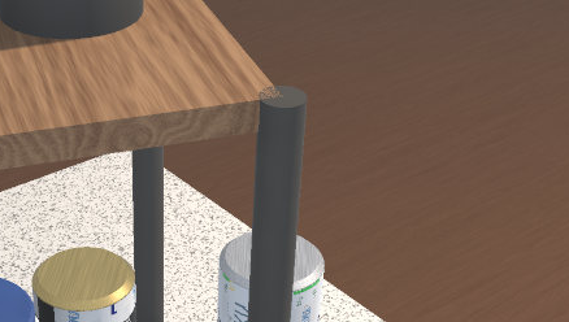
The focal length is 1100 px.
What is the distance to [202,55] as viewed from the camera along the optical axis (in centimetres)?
53.2

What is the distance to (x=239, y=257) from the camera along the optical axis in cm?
77.1

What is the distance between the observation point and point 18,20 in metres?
0.541

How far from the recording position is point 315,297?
769mm

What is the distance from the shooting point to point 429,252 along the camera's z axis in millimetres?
2102

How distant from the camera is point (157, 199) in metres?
0.771

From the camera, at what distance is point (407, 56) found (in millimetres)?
2852

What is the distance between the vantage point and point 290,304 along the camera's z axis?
55.3 cm
